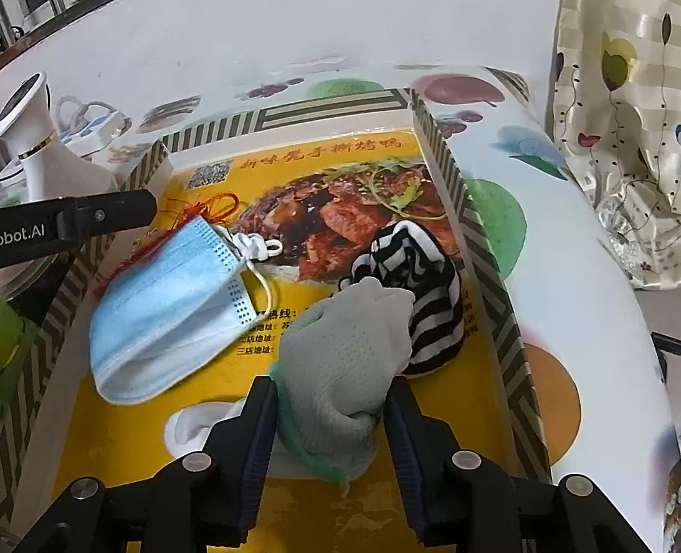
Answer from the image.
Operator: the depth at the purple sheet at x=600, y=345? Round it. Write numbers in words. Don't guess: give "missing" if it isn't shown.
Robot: missing
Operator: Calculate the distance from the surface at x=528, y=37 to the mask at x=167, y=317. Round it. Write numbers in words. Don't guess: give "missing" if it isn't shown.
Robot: fifty-five centimetres
